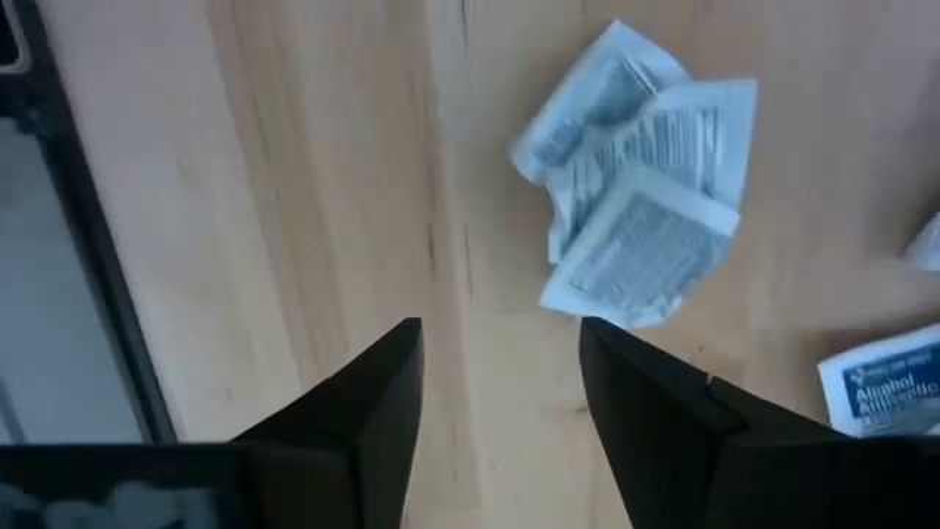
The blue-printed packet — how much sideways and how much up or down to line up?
You'd go 11cm right and 2cm down.
